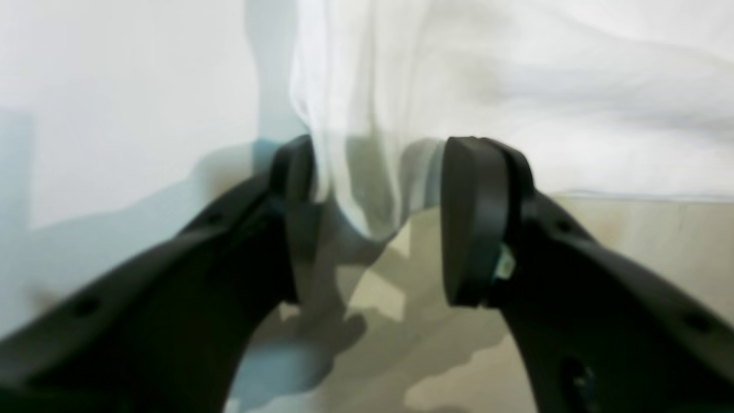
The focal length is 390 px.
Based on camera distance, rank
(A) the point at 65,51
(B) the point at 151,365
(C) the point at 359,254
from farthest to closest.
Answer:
(C) the point at 359,254, (A) the point at 65,51, (B) the point at 151,365

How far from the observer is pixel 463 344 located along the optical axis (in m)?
0.17

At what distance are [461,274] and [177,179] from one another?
81 millimetres

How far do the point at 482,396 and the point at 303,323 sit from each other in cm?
9.7

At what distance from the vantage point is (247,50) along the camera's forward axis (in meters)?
0.11

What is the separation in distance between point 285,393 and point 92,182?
0.10 metres

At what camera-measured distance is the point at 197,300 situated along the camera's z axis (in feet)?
0.24

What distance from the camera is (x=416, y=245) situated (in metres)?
0.14

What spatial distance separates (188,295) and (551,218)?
0.07m

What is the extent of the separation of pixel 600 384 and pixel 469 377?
11.7 cm

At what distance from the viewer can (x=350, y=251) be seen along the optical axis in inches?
5.29

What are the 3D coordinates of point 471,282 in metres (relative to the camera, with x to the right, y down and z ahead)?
(0.024, 0.017, 0.087)

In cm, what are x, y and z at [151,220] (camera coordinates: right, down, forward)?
(-5.9, 0.4, 11.3)

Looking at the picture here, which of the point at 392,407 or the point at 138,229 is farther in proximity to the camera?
the point at 392,407

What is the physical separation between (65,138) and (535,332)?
0.12 metres

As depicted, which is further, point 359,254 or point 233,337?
point 359,254

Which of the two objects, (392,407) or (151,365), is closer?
(151,365)

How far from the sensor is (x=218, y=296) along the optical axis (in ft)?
0.26

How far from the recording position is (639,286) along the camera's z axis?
60mm

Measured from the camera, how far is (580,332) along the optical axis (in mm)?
70

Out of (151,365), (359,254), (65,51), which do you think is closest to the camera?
(151,365)

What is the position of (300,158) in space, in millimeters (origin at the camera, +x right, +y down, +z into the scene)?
(-17, -12, 100)

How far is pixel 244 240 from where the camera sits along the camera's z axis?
0.08 metres
